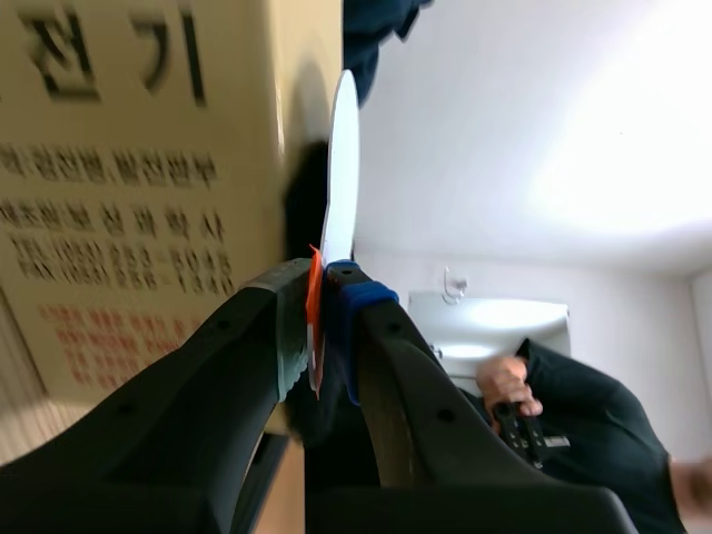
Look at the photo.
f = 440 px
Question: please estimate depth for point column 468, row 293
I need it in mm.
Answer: 2543

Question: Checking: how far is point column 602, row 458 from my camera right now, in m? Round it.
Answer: 0.81

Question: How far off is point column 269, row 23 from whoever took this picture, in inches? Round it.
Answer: 4

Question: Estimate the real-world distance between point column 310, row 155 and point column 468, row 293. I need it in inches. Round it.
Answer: 98

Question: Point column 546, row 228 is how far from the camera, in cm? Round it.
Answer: 207

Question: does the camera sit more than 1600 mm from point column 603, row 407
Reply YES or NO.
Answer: NO

